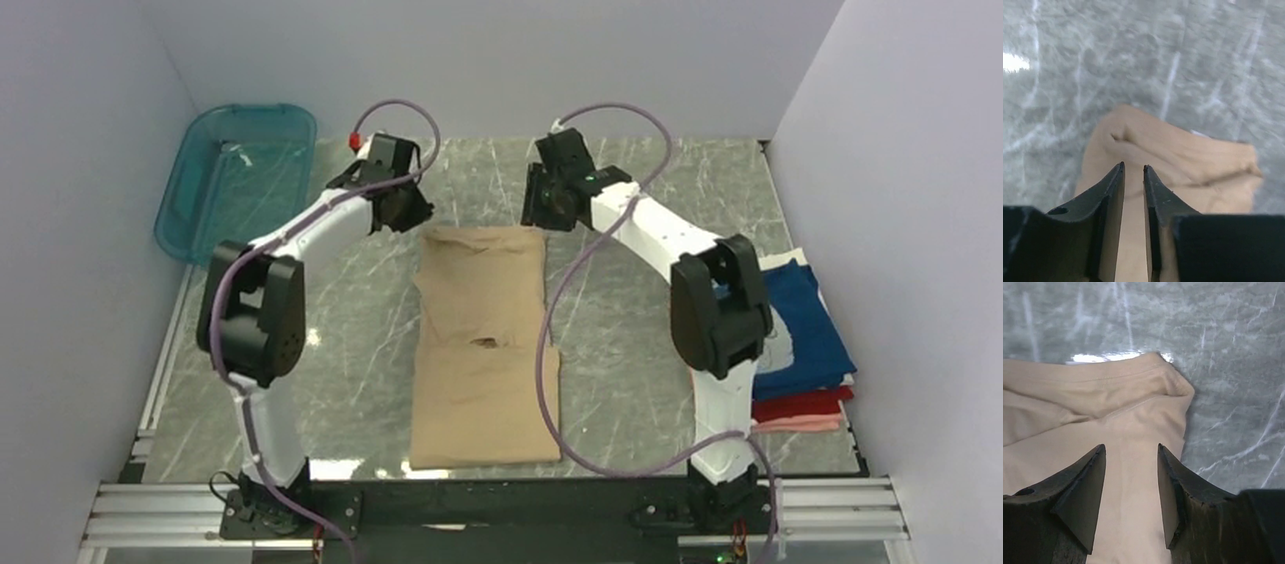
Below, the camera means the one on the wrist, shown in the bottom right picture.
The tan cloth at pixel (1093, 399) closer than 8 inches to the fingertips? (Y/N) Y
